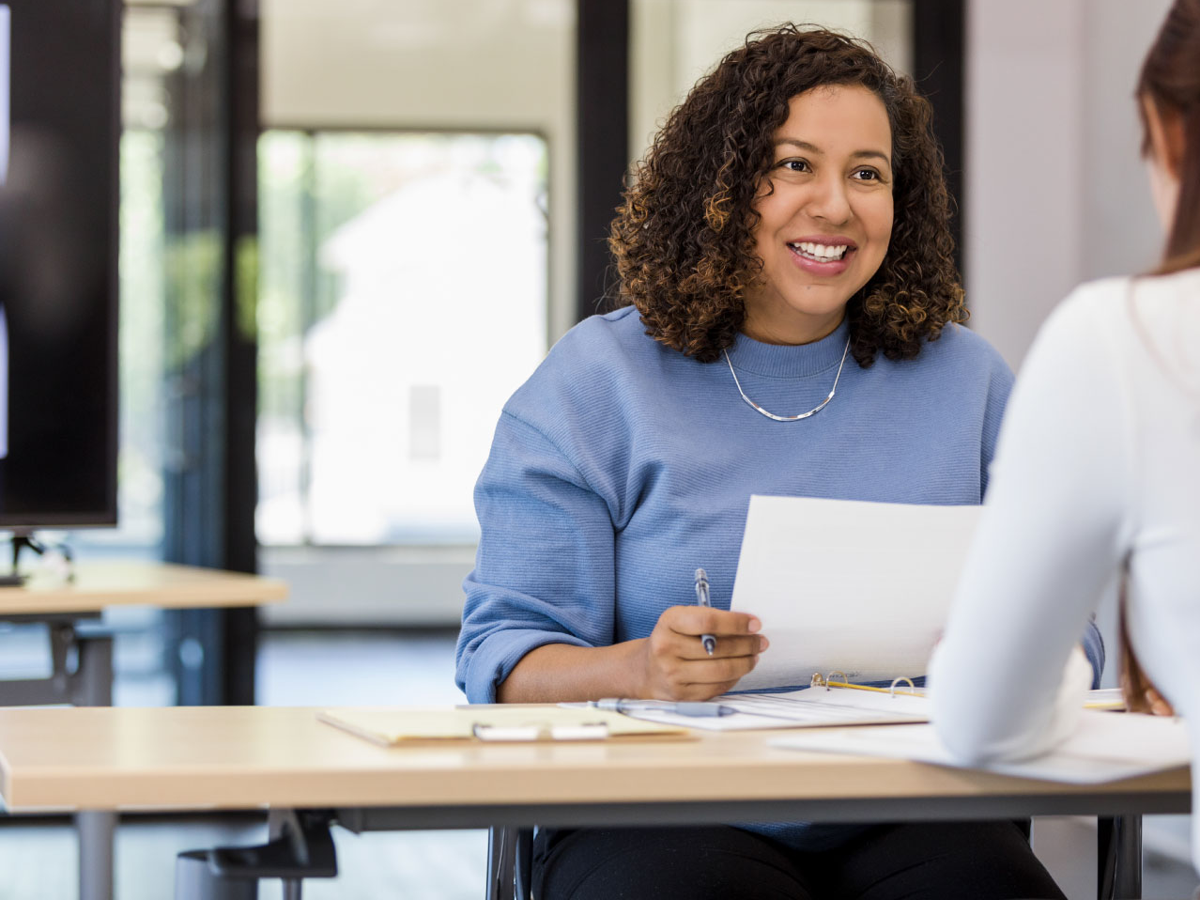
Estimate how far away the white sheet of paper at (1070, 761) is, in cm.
335.6
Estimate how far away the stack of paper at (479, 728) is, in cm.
339.8
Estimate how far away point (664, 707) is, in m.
3.499
